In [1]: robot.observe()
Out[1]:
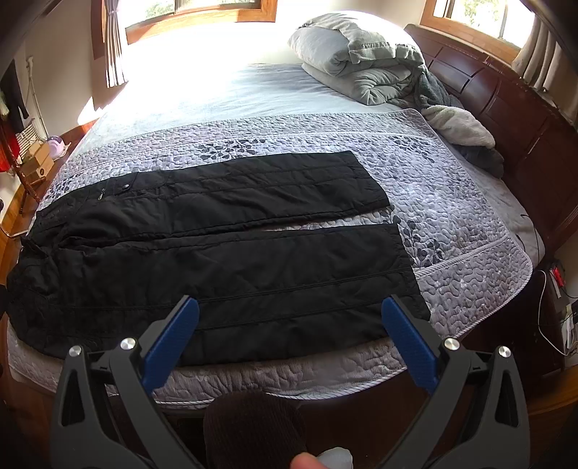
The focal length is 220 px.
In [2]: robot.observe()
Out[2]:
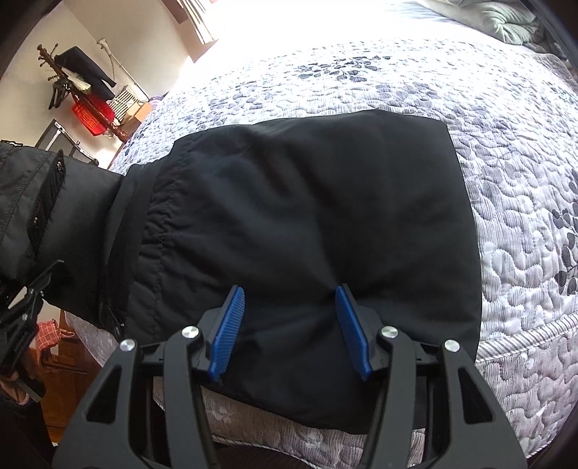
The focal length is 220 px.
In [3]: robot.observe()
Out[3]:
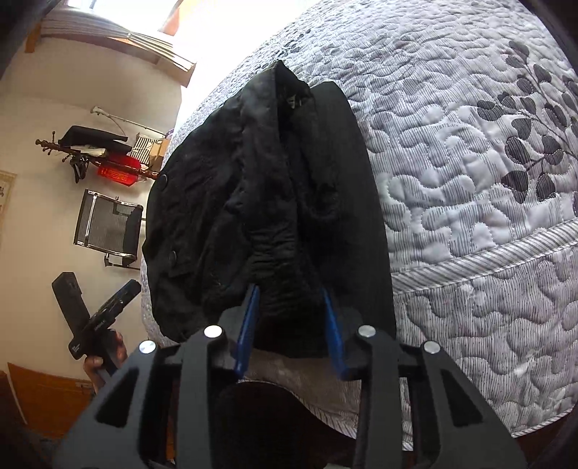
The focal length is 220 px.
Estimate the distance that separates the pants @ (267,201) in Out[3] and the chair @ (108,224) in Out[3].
1.917 m
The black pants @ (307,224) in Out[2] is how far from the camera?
0.125 m
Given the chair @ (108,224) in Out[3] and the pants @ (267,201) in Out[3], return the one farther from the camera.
the chair
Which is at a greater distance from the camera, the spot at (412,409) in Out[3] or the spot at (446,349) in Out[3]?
the spot at (446,349) in Out[3]
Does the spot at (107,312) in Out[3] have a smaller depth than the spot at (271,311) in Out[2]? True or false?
false
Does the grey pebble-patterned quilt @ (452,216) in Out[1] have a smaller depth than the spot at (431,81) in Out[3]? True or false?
false
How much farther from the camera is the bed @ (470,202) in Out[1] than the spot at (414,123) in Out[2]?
0.357 m
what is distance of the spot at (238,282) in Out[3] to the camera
0.128 m
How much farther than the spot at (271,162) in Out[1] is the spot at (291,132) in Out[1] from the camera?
0.144 m
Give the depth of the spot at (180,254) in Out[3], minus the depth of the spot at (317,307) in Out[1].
-0.099 m
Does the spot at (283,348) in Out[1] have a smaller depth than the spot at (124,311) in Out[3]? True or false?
true
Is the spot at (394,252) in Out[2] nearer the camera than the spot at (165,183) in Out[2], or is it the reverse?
the spot at (394,252) in Out[2]
